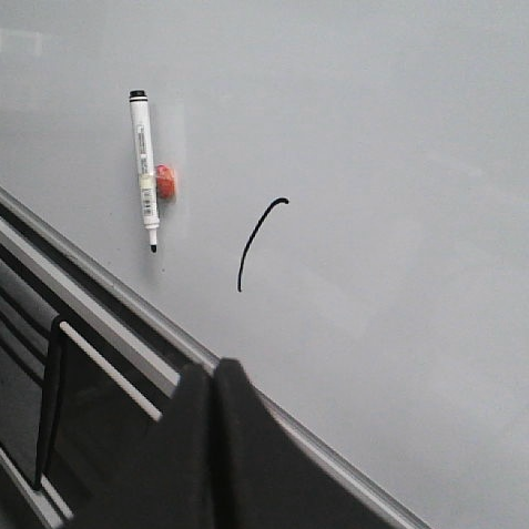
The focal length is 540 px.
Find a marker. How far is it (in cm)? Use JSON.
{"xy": [138, 99], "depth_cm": 44.1}
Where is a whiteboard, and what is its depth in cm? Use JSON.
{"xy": [396, 315], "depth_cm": 33.9}
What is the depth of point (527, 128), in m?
0.275
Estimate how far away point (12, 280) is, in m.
0.703
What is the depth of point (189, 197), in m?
0.452
